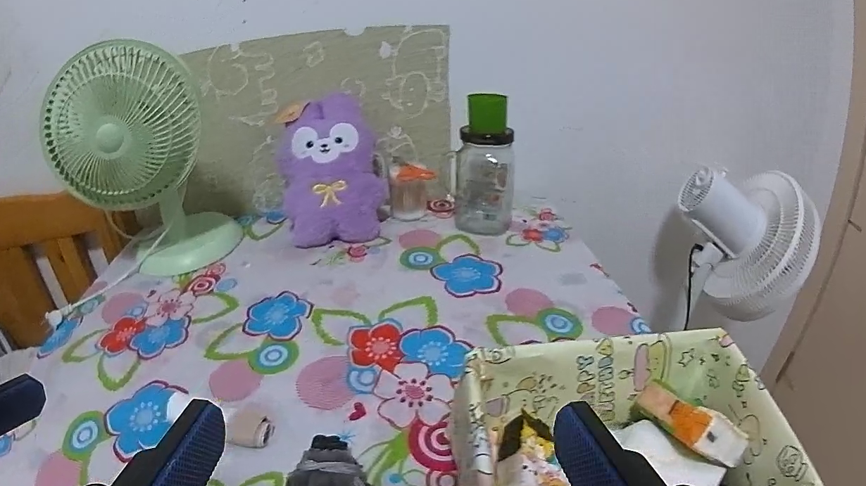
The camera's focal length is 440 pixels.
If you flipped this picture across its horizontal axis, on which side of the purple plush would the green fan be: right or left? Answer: Left.
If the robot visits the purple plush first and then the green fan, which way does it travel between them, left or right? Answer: Left.
